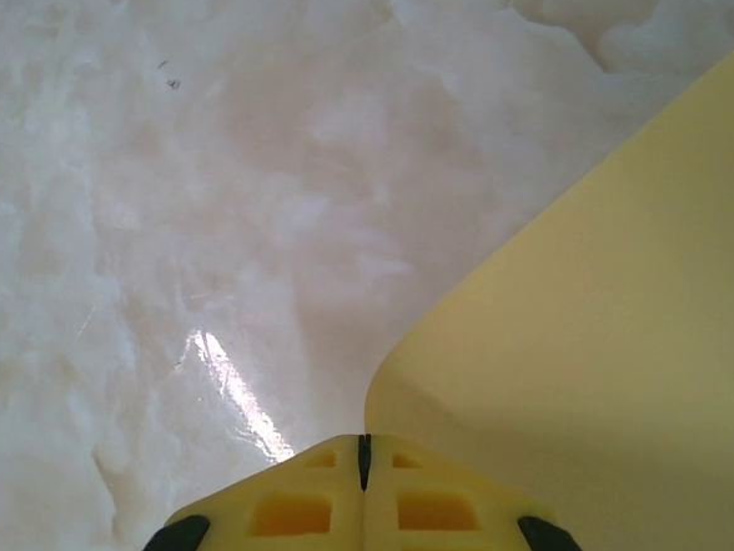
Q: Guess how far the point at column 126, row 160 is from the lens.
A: 166 millimetres.
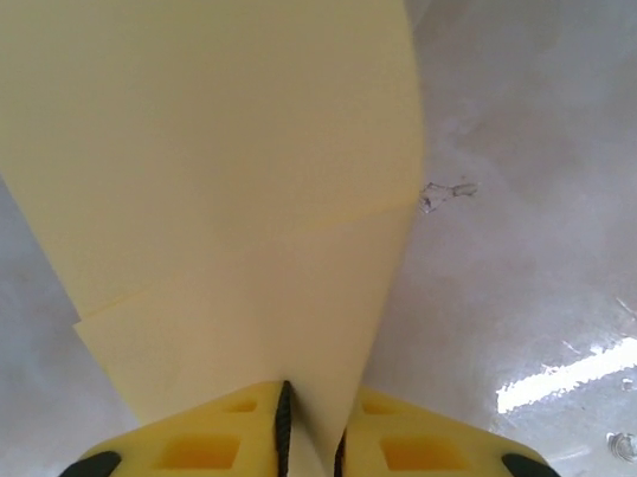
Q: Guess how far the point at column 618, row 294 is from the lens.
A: 103 millimetres.
